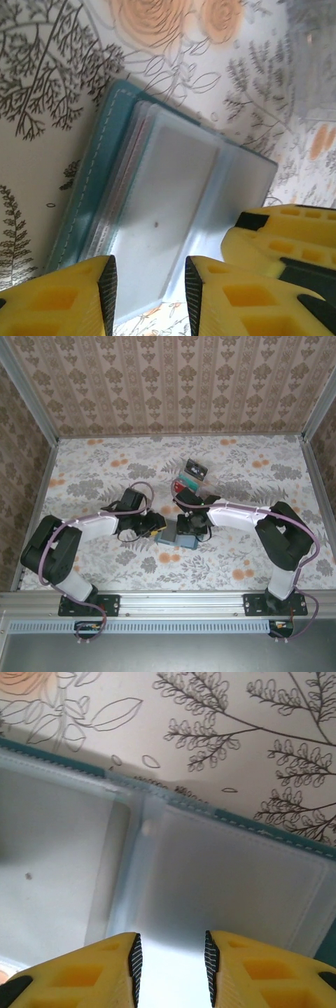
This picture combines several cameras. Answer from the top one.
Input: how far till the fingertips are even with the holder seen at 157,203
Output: 33mm
